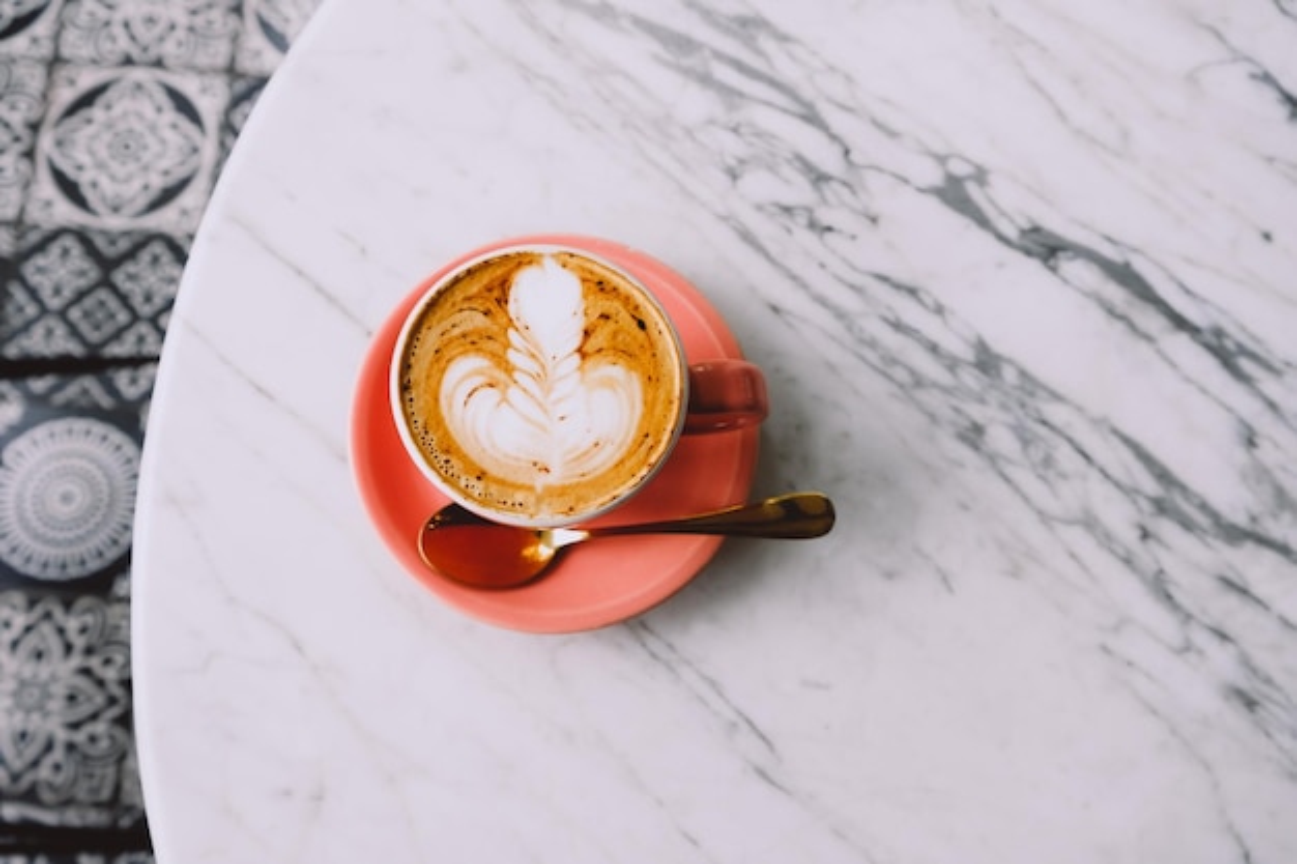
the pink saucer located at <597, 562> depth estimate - 0.60 metres
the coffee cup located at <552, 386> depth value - 0.58 metres
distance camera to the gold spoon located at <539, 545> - 0.60 metres
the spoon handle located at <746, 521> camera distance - 0.59 metres
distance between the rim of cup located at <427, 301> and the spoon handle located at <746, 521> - 0.13 metres
